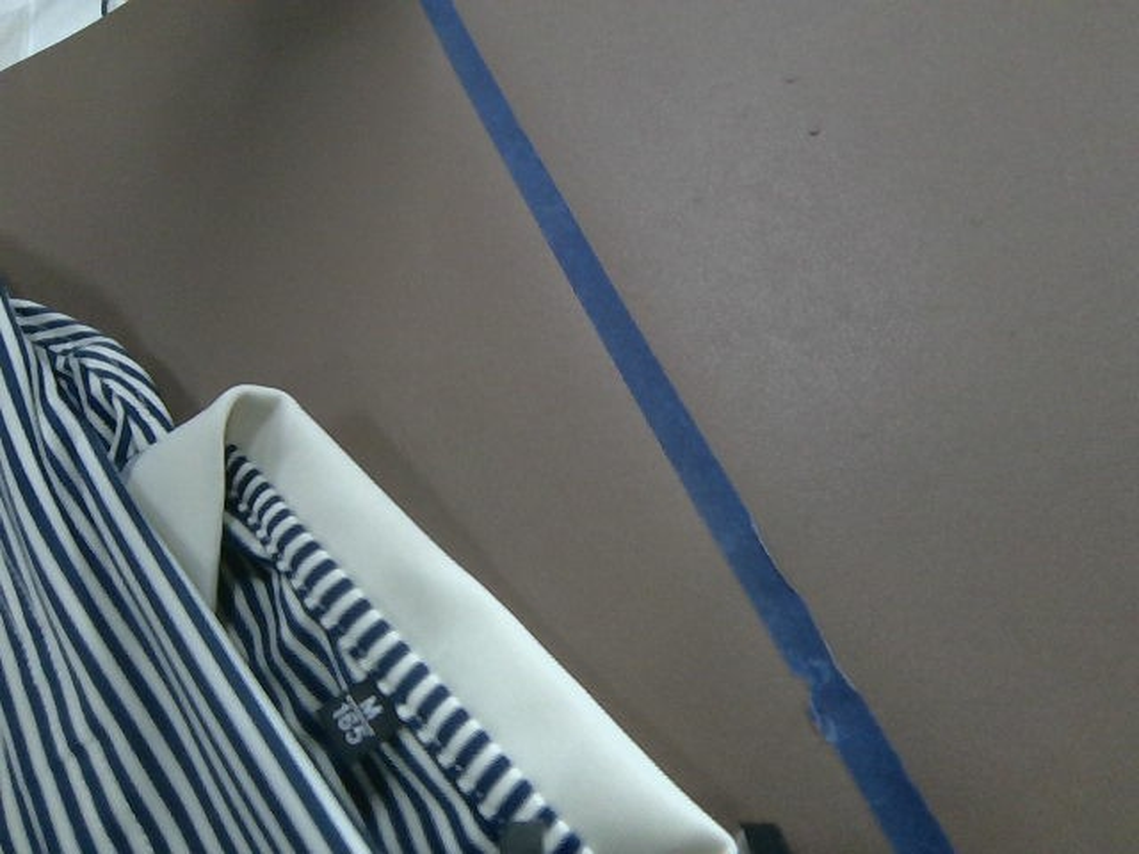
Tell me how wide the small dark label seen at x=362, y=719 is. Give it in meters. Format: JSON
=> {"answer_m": 0.016}
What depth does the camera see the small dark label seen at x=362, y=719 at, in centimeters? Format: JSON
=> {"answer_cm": 17.5}
